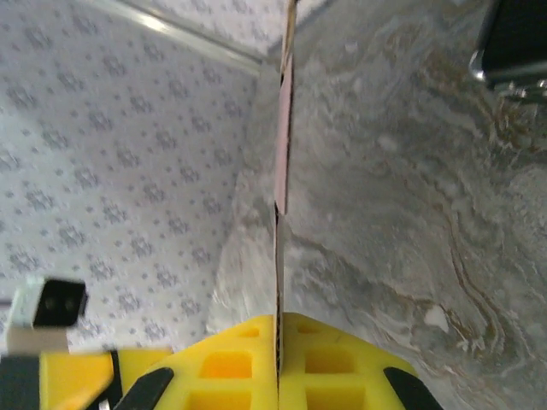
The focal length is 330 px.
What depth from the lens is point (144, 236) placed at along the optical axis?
0.696 metres

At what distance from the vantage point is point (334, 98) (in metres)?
0.463

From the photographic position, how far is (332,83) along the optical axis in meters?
0.475

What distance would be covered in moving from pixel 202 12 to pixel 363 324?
65.0 centimetres

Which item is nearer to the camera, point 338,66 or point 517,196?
point 517,196

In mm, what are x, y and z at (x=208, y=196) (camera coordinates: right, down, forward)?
(-151, -19, 756)

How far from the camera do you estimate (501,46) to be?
0.195m

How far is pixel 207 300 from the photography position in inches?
29.64

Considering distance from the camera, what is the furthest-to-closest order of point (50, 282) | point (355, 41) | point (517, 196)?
point (355, 41), point (50, 282), point (517, 196)

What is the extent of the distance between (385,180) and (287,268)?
0.654 feet

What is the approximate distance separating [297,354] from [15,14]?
2.614 feet

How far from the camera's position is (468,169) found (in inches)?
10.51

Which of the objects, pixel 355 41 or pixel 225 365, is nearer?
pixel 225 365

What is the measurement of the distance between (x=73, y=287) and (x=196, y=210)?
18.11 inches

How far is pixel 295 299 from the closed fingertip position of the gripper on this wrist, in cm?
36.4

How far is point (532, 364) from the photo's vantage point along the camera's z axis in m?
0.204

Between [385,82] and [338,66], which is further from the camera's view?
[338,66]

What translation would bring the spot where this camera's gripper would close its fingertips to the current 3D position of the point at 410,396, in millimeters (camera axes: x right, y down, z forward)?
(21, -4, -39)

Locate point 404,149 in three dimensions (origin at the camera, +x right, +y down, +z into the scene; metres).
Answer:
(0.130, -0.056, 0.332)

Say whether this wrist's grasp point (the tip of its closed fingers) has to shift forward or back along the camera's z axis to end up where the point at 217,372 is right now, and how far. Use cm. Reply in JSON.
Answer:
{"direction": "back", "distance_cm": 1.9}

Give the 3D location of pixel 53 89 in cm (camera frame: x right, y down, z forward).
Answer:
(-41.6, -21.9, 62.2)

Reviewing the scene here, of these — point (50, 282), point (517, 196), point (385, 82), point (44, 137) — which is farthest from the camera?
point (44, 137)

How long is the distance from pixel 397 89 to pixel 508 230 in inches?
7.62

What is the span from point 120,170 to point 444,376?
645mm

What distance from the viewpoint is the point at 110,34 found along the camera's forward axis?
0.663 m

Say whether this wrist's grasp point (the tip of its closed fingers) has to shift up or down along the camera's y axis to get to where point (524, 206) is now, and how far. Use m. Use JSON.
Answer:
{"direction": "up", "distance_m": 0.035}

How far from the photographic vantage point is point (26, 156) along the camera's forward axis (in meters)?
0.604
